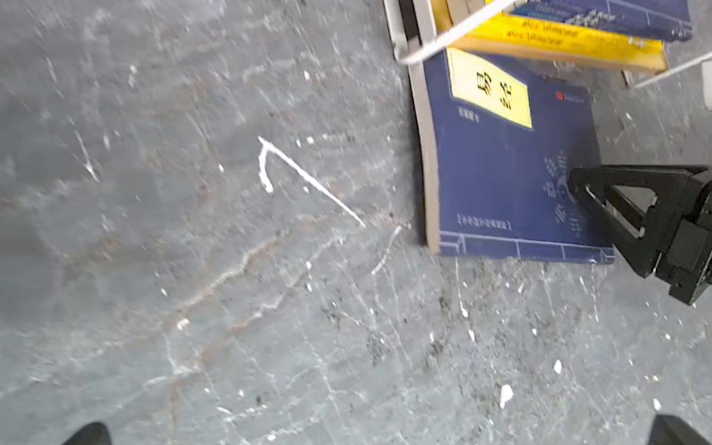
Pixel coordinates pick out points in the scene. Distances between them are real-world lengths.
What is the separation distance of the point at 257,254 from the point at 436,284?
0.353 ft

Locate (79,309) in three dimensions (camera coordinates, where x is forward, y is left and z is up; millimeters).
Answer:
(213, 102, -28)

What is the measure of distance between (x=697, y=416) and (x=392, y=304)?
1.000 feet

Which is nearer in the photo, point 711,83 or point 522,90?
point 711,83

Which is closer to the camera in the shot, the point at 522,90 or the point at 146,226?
the point at 146,226

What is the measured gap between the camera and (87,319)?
214 millimetres

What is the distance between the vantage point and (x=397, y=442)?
0.914 ft

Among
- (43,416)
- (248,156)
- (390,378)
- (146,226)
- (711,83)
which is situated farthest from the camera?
(711,83)

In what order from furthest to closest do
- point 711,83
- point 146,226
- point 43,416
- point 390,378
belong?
point 711,83 > point 390,378 > point 146,226 > point 43,416

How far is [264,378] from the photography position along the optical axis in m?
0.248

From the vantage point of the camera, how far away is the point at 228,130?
0.845 feet

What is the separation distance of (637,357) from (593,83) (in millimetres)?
211

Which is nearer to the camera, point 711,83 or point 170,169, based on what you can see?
point 170,169

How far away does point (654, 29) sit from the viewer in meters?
0.348

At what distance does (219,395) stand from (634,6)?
12.68 inches

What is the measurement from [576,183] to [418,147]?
0.456ft

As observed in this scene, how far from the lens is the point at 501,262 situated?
344mm

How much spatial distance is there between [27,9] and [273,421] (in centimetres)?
18.9

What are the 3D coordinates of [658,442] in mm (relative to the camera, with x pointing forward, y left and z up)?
(95, -52, -34)

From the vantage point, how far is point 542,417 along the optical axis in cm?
33.9

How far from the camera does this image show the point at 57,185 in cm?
21.5

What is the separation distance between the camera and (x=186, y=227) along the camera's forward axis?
0.240 metres

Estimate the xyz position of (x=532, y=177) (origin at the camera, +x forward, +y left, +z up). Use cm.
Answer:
(36.6, -12.2, 3.1)
